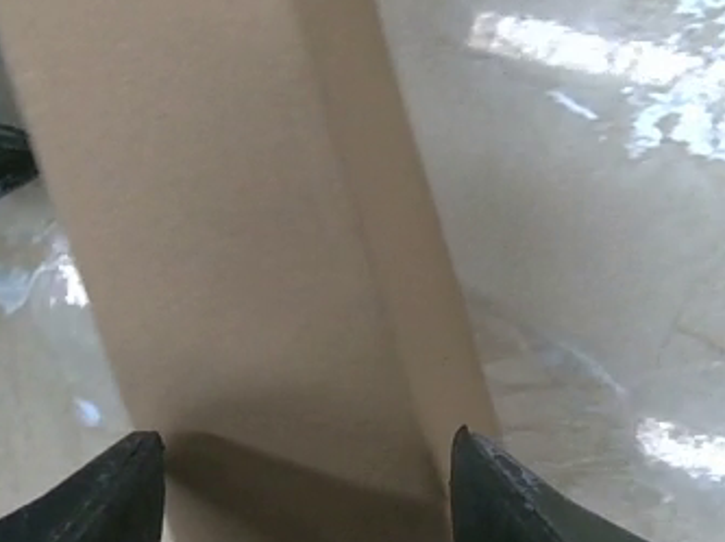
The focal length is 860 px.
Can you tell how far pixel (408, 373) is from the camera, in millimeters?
Approximately 147 millimeters.
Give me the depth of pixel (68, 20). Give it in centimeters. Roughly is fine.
The camera is 14 centimeters from pixel (68, 20).
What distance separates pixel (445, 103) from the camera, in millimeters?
Roughly 229 millimeters from the viewpoint.
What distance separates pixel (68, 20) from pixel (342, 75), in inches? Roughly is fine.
The distance is about 2 inches.
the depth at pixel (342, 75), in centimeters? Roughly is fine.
Estimated at 17 centimeters.
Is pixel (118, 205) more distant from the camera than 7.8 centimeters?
yes
